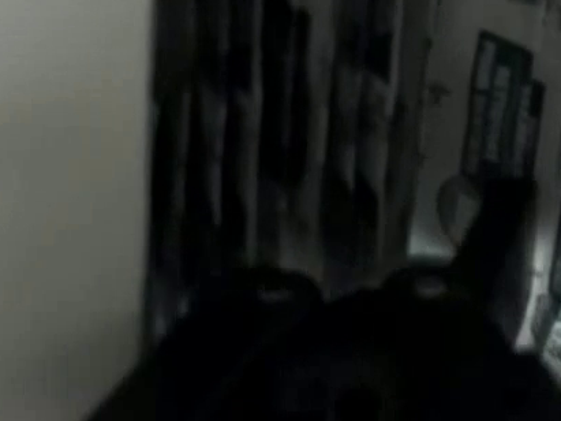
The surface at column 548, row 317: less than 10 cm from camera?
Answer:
No
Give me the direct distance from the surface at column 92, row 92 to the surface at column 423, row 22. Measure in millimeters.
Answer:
53
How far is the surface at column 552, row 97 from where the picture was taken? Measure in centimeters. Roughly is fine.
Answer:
15
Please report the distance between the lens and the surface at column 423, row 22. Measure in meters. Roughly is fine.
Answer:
0.15
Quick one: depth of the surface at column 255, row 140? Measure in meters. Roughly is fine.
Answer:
0.15
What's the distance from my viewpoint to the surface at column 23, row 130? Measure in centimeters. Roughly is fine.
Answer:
11
